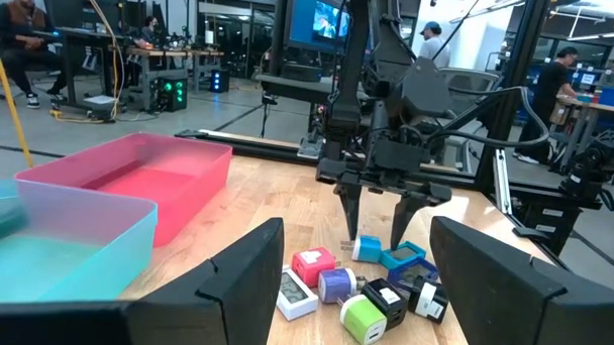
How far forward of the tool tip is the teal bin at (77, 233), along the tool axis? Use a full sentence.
In the pointing direction, the distance still to close between the jaws and the teal bin at (77, 233) is 23.8 cm.
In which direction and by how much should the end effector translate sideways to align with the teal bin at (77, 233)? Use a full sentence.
The left/right gap between the gripper fingers and the teal bin at (77, 233) measures 30.6 cm left.
